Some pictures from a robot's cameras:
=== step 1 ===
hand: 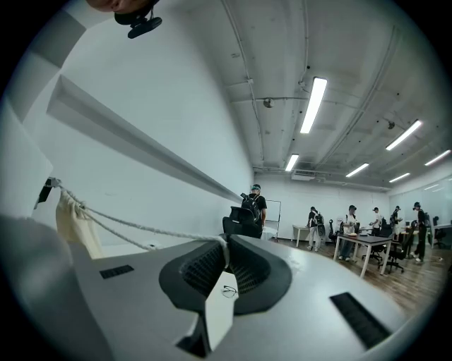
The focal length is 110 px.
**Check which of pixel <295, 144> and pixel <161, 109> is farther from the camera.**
pixel <295, 144>

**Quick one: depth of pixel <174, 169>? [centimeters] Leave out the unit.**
102

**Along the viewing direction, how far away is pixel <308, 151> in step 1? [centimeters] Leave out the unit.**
319

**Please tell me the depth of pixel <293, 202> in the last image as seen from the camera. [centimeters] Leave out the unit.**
454

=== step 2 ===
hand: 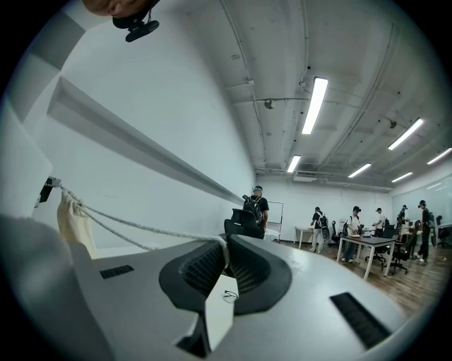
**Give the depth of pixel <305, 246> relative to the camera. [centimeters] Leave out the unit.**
343

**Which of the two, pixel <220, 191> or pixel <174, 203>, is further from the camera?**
pixel <220, 191>

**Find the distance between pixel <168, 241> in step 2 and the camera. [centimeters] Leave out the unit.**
94

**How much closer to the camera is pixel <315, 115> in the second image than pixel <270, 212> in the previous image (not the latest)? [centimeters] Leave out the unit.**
323

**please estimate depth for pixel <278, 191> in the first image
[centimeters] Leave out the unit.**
487

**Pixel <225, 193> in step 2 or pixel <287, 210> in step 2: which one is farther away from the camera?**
pixel <287, 210> in step 2

